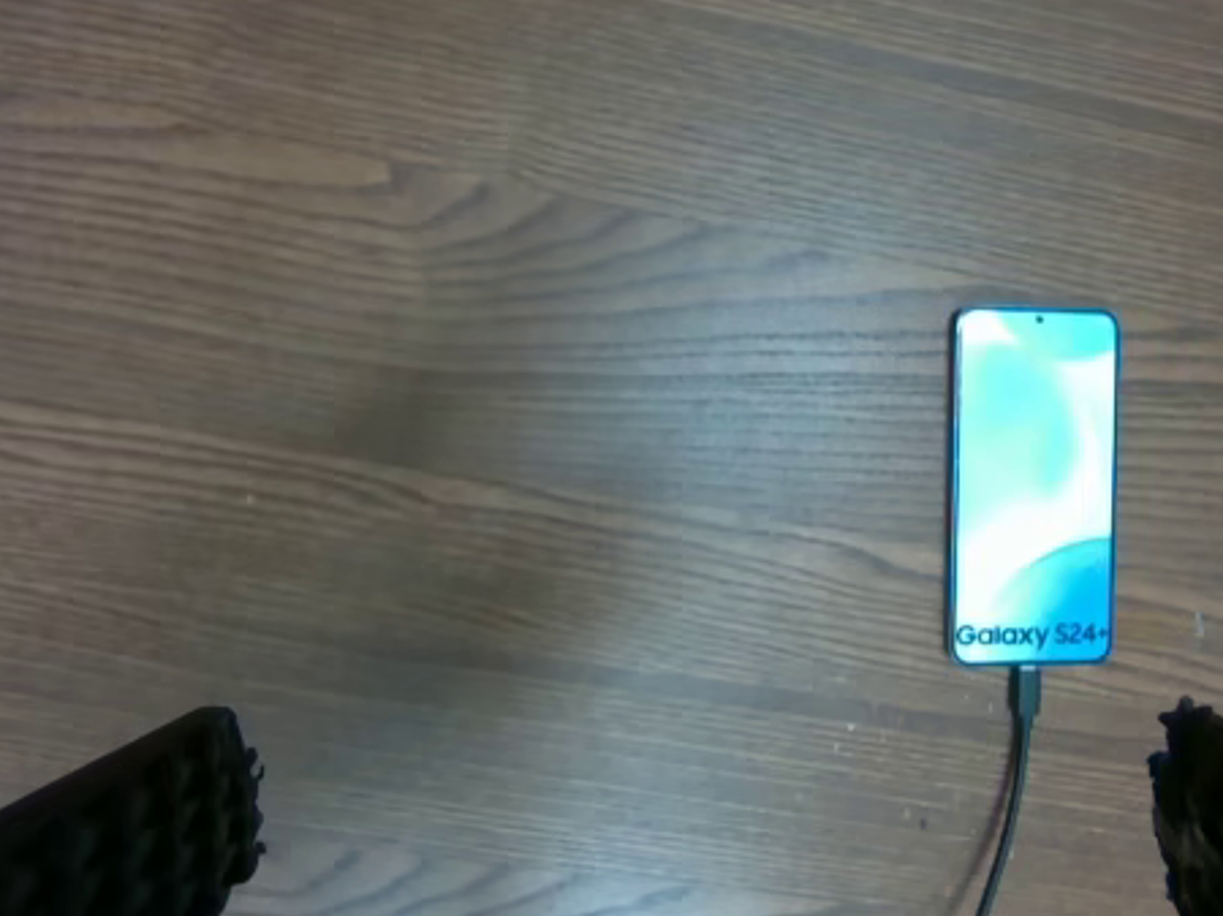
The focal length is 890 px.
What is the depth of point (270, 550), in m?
0.36
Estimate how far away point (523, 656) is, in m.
0.37
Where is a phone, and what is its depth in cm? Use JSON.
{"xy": [1036, 354], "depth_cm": 38.6}
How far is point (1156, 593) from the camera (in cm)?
40.5
